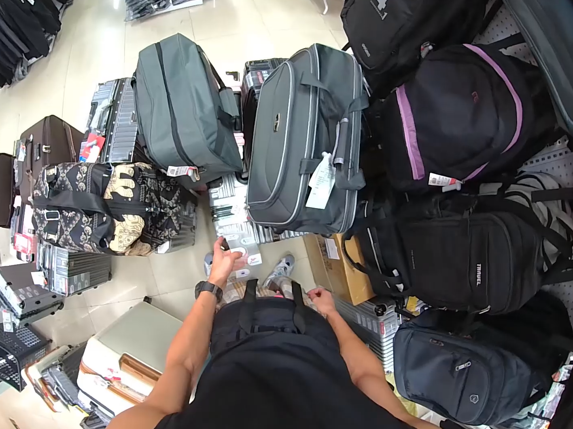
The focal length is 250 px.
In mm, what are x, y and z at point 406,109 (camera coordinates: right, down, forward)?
(326, -274, 563)

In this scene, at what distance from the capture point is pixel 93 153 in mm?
708

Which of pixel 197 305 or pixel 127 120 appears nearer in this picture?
pixel 197 305

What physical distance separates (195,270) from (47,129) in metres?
1.13

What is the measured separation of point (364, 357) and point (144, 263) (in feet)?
4.40

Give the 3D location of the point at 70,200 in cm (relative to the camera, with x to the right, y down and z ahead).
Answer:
(-51.4, -3.3, 42.9)

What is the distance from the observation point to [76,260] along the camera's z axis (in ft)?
2.64

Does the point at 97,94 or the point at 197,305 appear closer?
the point at 197,305

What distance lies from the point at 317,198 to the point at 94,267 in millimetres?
1156

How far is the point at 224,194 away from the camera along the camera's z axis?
0.84 metres

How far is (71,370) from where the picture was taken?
2.374 feet

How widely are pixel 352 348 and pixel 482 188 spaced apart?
22.02 inches

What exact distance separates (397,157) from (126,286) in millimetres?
1557

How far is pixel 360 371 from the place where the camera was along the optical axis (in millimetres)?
426

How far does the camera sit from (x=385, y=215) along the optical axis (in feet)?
2.63

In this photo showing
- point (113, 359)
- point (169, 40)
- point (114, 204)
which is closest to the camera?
point (114, 204)

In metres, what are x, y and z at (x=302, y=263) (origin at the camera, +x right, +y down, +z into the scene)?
(0.103, 0.307, 1.557)

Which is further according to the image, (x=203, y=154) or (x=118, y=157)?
(x=118, y=157)

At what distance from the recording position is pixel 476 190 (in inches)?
21.73

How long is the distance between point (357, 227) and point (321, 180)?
1.491 ft

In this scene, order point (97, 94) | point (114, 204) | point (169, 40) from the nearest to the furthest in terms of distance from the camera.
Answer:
point (114, 204), point (169, 40), point (97, 94)

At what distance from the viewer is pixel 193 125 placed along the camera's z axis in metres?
0.55

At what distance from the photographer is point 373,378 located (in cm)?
37.6
